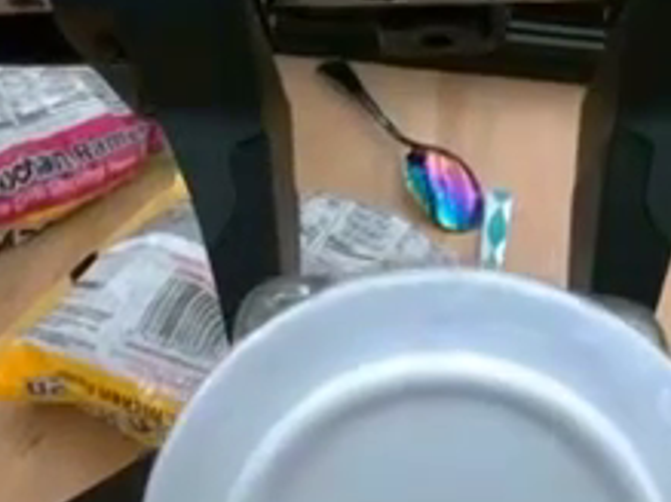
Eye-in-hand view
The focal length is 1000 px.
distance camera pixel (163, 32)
146mm
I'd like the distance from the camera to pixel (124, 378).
272mm
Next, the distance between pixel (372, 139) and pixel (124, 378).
211mm
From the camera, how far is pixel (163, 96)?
151mm
